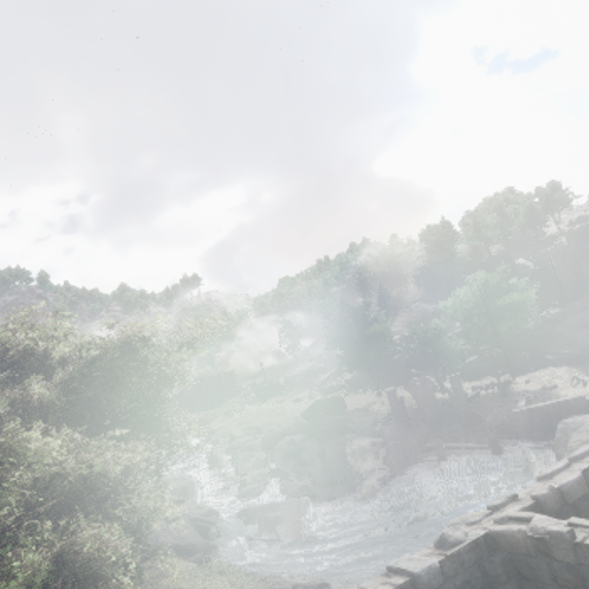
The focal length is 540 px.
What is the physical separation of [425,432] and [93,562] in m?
46.0

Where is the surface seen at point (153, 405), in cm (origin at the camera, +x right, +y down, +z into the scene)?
(-552, 447, 2268)

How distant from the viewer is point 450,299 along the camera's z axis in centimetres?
6275

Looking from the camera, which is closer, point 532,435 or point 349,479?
point 532,435

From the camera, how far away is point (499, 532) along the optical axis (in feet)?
27.8

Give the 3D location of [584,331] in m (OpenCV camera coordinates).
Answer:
(35.96, 4.66, 62.62)

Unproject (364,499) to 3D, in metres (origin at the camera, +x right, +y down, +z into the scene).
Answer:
(6.39, 17.82, 46.92)

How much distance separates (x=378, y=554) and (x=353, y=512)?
34.6 feet

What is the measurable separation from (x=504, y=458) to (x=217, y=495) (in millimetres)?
32349

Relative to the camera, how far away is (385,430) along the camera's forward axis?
54528mm

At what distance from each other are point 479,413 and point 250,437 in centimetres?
3194

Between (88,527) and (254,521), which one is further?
(254,521)

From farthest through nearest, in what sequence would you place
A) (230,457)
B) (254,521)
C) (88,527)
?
(230,457) > (254,521) > (88,527)

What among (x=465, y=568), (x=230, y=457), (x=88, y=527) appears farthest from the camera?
(x=230, y=457)

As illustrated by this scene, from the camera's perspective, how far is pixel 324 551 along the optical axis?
120 feet

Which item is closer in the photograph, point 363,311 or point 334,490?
point 334,490

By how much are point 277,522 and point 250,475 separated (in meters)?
20.6

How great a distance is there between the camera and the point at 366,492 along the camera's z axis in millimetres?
47977

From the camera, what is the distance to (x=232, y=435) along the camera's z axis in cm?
7198

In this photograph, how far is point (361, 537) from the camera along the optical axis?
38.1m

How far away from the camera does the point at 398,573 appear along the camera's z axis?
8.26 m

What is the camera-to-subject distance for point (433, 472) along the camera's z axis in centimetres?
4513

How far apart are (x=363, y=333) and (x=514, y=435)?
30755 mm
